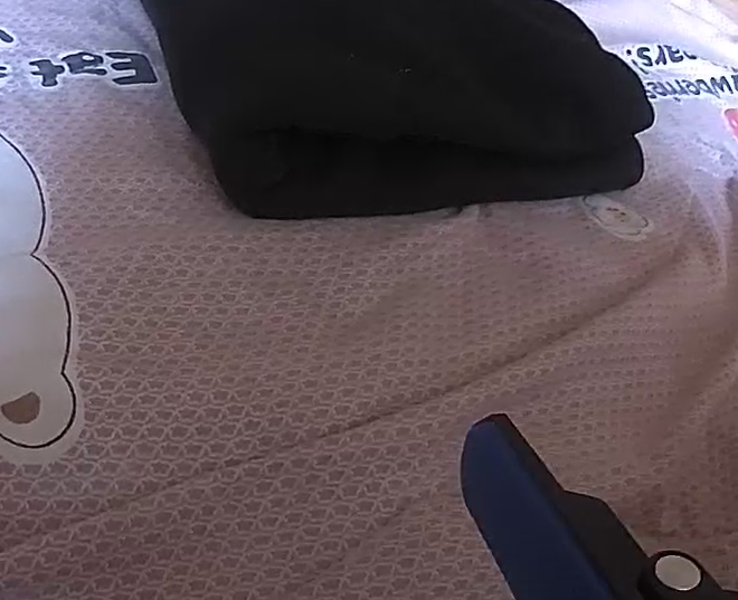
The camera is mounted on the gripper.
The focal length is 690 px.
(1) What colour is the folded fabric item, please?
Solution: The folded fabric item is black.
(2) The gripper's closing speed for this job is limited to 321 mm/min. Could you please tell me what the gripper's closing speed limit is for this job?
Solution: The gripper's closing speed limit is 321 mm/min.
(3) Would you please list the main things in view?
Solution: Folded cloth, patterned bedding, gripper finger
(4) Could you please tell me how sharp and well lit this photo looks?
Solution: The photo is a little soft and dim, with brighter light towards the top corners.
(5) Tell me how far it is between the black garment at (357, 40) and the lilac bed cover at (179, 586).
Solution: ~176 millimeters
